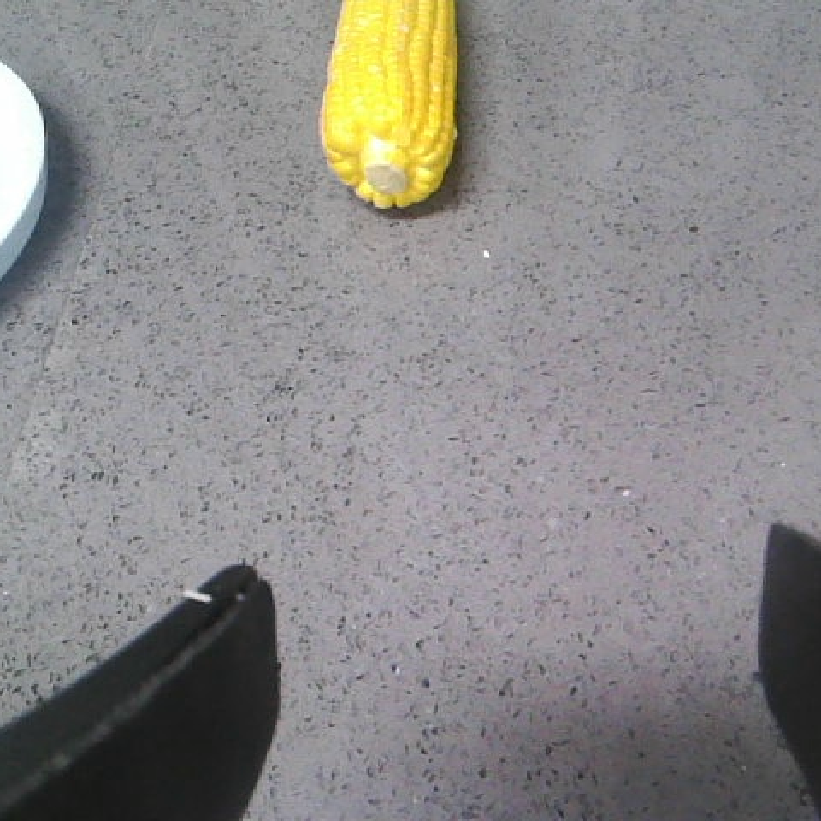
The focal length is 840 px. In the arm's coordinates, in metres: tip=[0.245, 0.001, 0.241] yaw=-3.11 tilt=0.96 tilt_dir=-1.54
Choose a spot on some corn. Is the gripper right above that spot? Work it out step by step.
Corn: pixel (389, 98)
Where the gripper would land: (536, 793)
Offset right in the picture ≈ -0.046 m
Offset up in the picture ≈ 0.222 m
Picture right, in the arm's axes = (cos(yaw), sin(yaw)) = (cos(-3.11), sin(-3.11)) = (-1.000, -0.032)
Picture up, in the arm's axes = (-sin(yaw), cos(yaw)) = (0.032, -1.000)
Move = offset right × picture right + offset up × picture up = -0.046 × (-1.000, -0.032) + 0.222 × (0.032, -1.000) = (0.053, -0.221) m
New position = tip + move = (0.245, 0.001) + (0.053, -0.221) = (0.298, -0.220) m
Distance to move = √(0.053² + (-0.221)²) = 0.227 m
Lined up (within 0.02 m)? 0.227 ≥ 0.02, so no
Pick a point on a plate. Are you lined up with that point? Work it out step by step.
Plate: pixel (5, 129)
Where the gripper would land: (536, 793)
Offset right in the picture ≈ -0.206 m
Offset up in the picture ≈ 0.244 m
Picture right, in the arm's axes = (cos(yaw), sin(yaw)) = (cos(-3.11), sin(-3.11)) = (-1.000, -0.032)
Picture up, in the arm's axes = (-sin(yaw), cos(yaw)) = (0.032, -1.000)
Move = offset right × picture right + offset up × picture up = -0.206 × (-1.000, -0.032) + 0.244 × (0.032, -1.000) = (0.214, -0.237) m
New position = tip + move = (0.245, 0.001) + (0.214, -0.237) = (0.459, -0.236) m
Distance to move = √(0.214² + (-0.237)²) = 0.319 m
Lined up (within 0.02 m)? 0.319 ≥ 0.02, so no
